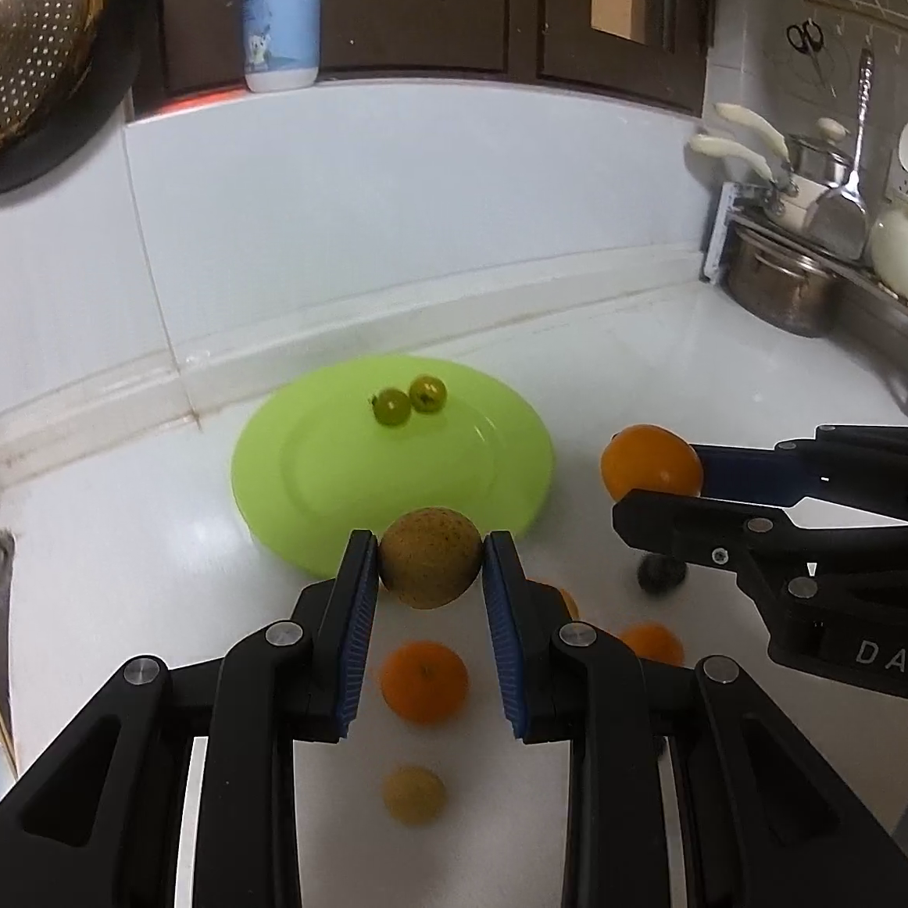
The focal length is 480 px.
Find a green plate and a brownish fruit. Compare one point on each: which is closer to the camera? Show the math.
Green plate: at (278, 470), depth ~ 31.1 cm
Brownish fruit: at (430, 557), depth ~ 10.4 cm
Comparison: 10.4 < 31.1
Closer to the camera: brownish fruit
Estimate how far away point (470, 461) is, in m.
0.330
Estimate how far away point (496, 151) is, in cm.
38.6
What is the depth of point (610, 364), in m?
0.440
